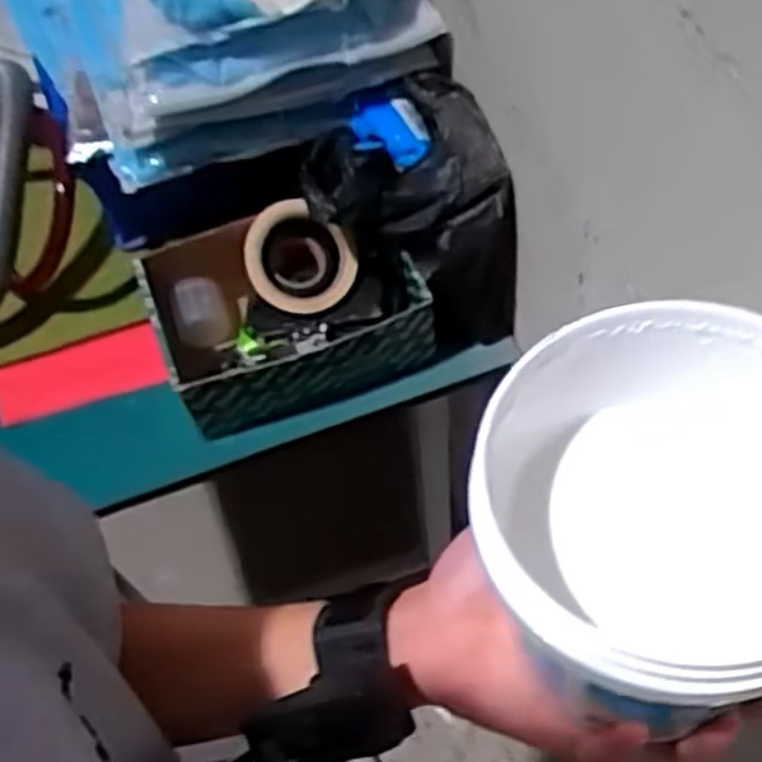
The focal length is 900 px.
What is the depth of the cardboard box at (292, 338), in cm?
85.6
